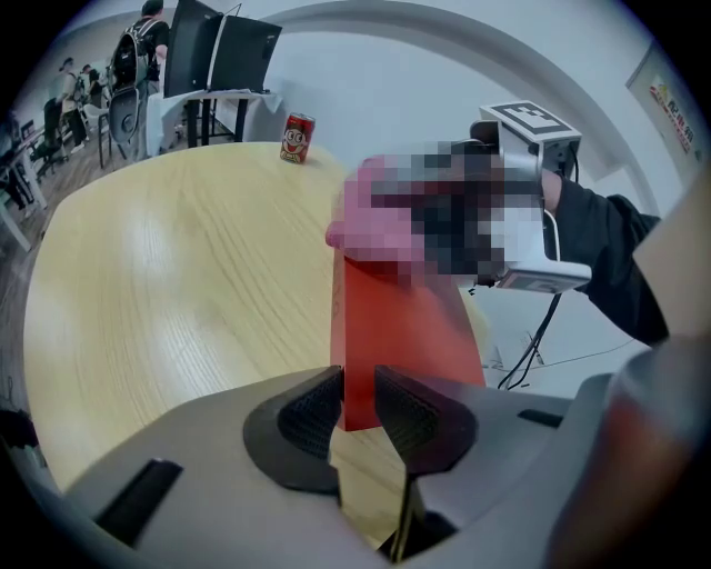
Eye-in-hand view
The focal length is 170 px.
From the lens, pixel [350, 280] is about fourteen centimetres away.
Between pixel [217, 168] and pixel [294, 330], the one that comes first in depth is pixel [294, 330].
Between pixel [379, 145] and pixel [328, 280], the one that comes first in depth is pixel [328, 280].
Ranking pixel [393, 269] and pixel [328, 365] by depth, the farther comes out as pixel [393, 269].
The straight-line distance between pixel [328, 365] and pixel [379, 145] is one hundred three centimetres.
The direct distance between pixel [328, 280] and pixel [350, 280] works out to four centimetres.
